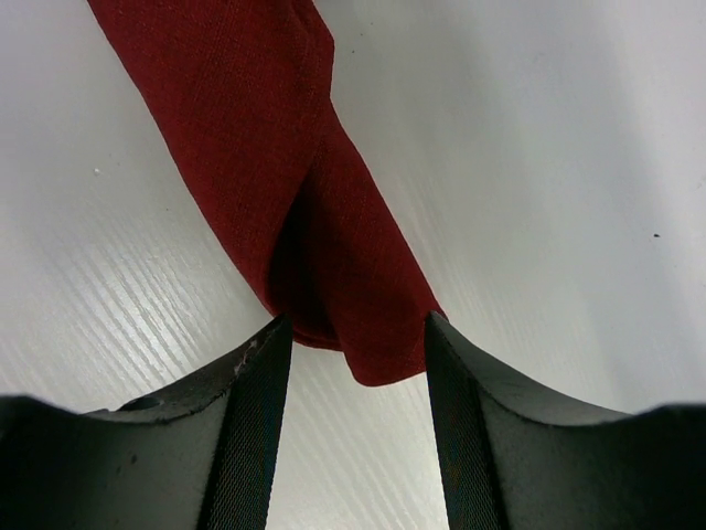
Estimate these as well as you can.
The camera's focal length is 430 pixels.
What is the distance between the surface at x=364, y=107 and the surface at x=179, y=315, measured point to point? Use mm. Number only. 112
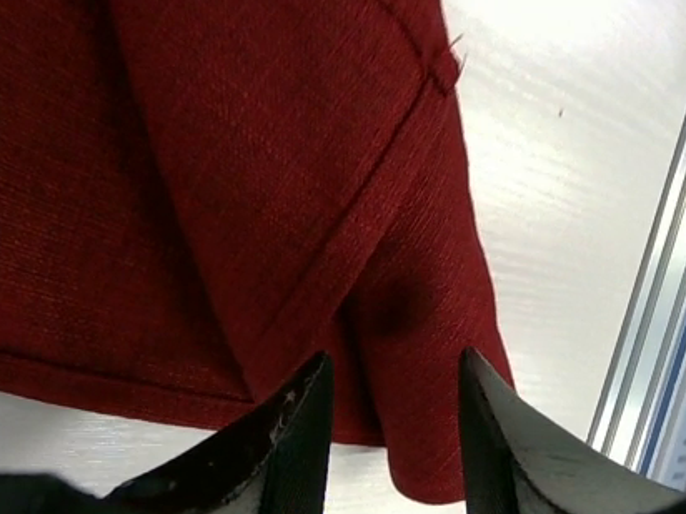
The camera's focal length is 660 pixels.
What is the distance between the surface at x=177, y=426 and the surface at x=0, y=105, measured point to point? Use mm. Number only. 82
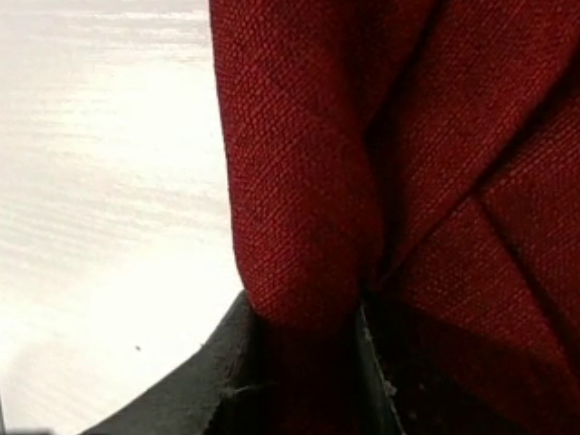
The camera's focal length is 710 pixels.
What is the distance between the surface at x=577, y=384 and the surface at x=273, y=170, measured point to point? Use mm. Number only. 65
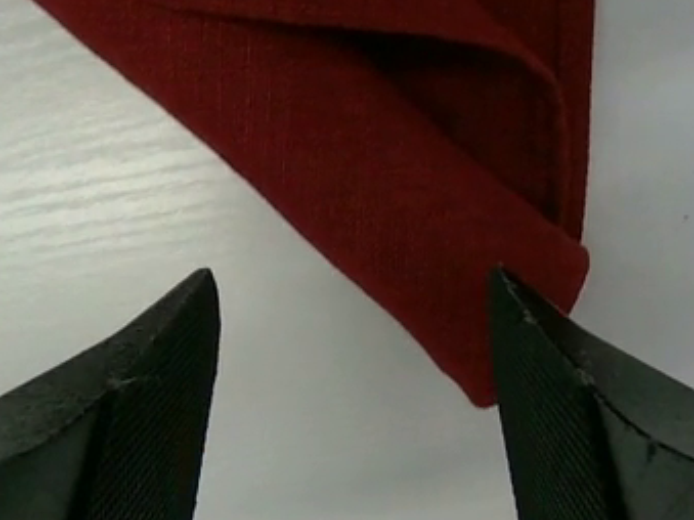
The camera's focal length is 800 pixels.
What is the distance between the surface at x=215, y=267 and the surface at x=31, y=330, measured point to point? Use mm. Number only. 54
